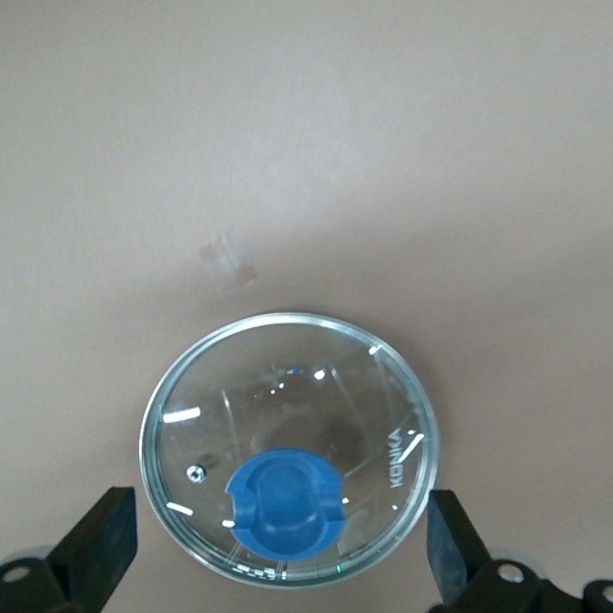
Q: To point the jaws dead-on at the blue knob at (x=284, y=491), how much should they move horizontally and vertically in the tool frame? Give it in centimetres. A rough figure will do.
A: left: 1 centimetre, then down: 3 centimetres
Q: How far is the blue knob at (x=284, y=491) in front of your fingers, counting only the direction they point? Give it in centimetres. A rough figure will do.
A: around 8 centimetres
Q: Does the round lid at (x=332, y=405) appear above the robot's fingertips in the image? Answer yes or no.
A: yes
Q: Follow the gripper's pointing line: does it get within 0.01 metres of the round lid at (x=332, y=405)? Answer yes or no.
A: no
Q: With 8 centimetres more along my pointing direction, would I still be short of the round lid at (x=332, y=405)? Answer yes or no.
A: yes
